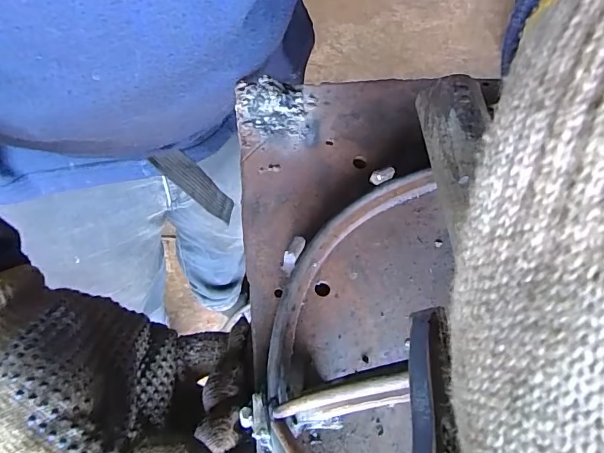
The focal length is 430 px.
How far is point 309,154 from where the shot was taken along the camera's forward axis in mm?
247

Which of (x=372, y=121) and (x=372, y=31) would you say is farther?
(x=372, y=31)

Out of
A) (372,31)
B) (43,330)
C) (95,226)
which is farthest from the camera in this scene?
(372,31)

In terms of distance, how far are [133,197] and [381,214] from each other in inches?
10.83

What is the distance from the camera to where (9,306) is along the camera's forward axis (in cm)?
18.6

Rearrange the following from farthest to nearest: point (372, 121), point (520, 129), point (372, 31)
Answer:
1. point (372, 31)
2. point (372, 121)
3. point (520, 129)

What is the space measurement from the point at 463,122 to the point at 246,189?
11.3 centimetres

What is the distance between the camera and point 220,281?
0.920 metres

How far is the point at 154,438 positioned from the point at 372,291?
0.114m

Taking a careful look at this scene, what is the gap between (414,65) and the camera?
139.7cm

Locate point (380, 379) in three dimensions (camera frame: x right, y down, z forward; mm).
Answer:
(21, 42, 119)

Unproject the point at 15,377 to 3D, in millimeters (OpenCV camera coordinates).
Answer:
(-104, 55, 157)

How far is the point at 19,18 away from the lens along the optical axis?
0.177 metres

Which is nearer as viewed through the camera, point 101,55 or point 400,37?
point 101,55

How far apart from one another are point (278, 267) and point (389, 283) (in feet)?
0.184

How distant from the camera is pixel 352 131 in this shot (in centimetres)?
25.5

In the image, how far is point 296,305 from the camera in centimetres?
19.7

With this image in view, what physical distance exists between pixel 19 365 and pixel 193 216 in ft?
1.437

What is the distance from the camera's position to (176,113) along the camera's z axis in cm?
26.0

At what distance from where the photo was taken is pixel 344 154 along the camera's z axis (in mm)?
249

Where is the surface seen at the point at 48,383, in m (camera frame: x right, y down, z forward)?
(-0.092, 0.057, 0.158)

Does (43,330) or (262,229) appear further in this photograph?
(262,229)

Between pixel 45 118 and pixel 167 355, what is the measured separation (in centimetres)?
13.2
